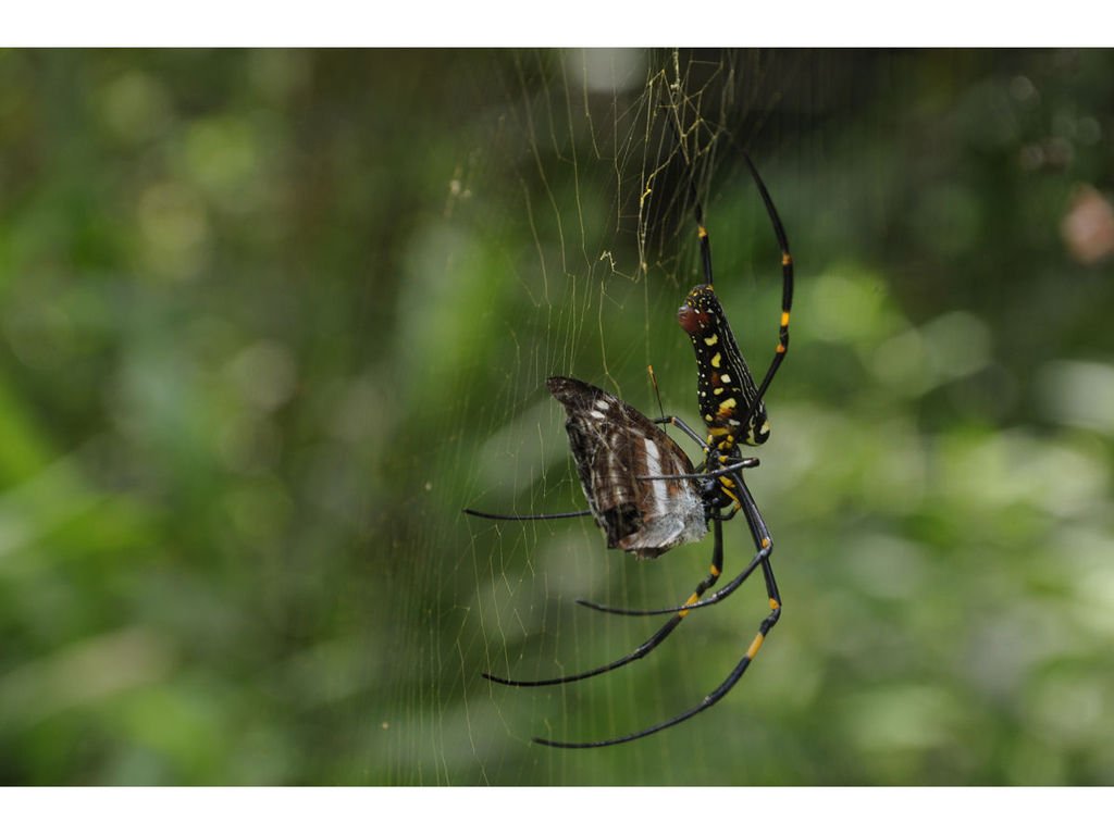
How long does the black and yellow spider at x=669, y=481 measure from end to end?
It's about 15.5 cm long.
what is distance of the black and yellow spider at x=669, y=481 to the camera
It's about 38.9 cm away.
